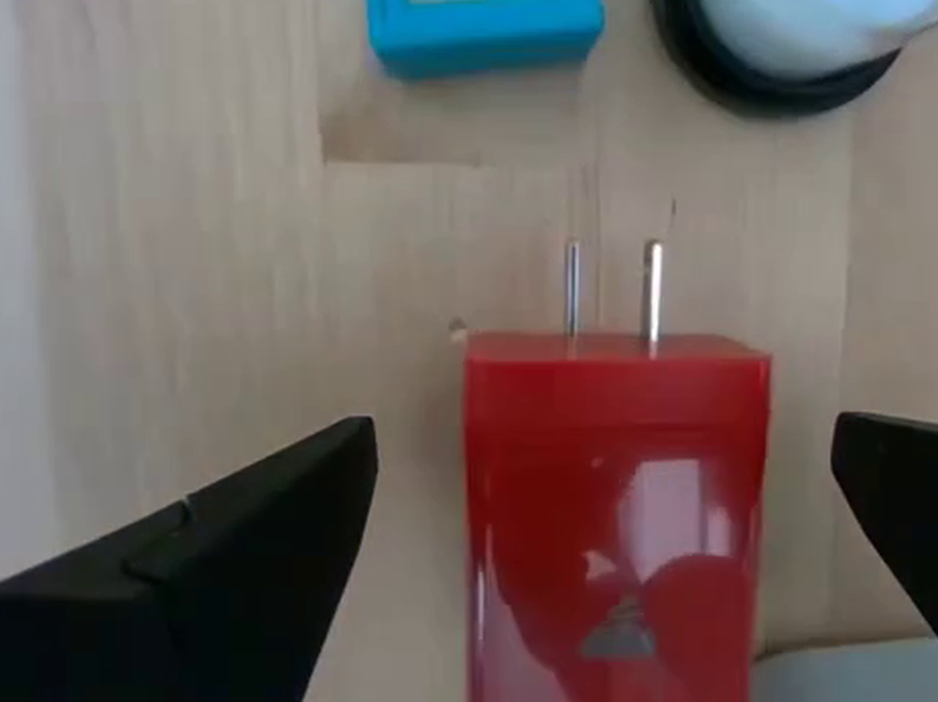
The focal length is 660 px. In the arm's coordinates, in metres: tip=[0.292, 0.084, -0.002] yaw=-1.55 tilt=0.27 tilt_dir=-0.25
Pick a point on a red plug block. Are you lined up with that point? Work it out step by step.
Red plug block: at (616, 510)
Spot straight below the gripper: (614, 444)
Offset right in the picture ≈ -0.002 m
Offset up in the picture ≈ -0.006 m
Picture right, in the arm's axes = (cos(yaw), sin(yaw)) = (cos(-1.55), sin(-1.55)) = (0.021, -1.000)
Picture up, in the arm's axes = (-sin(yaw), cos(yaw)) = (1.000, 0.021)
Move = offset right × picture right + offset up × picture up = -0.002 × (0.021, -1.000) + (-0.006) × (1.000, 0.021) = (-0.006, 0.002) m
Goal = tip + move = (0.292, 0.084) + (-0.006, 0.002) = (0.286, 0.086) m
Distance to move = √((-0.006)² + 0.002²) = 0.006 m
Lined up (within 0.02 m)? 0.006 < 0.02, so yes
